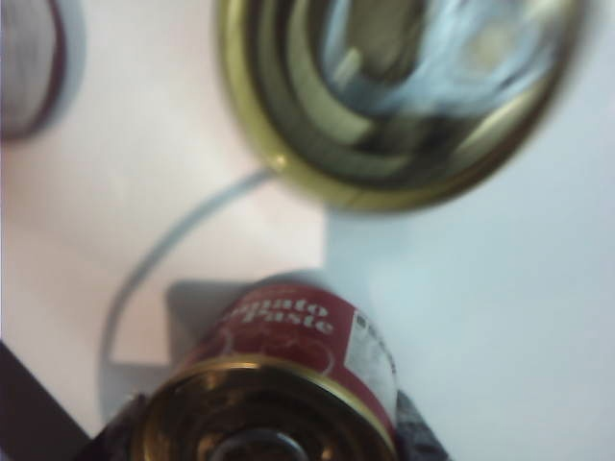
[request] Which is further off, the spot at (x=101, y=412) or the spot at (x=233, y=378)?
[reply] spot at (x=101, y=412)
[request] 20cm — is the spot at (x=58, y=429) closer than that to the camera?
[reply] Yes
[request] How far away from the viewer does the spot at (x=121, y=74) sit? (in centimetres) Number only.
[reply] 11.1
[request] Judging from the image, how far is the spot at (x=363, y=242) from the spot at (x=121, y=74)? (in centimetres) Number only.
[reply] 7.5
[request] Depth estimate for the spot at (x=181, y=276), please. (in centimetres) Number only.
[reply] 12.7
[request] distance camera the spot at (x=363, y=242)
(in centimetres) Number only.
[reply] 11.6
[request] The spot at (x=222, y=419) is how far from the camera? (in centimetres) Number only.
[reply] 8.3
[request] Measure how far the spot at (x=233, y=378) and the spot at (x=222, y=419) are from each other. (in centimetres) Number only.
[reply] 1.0
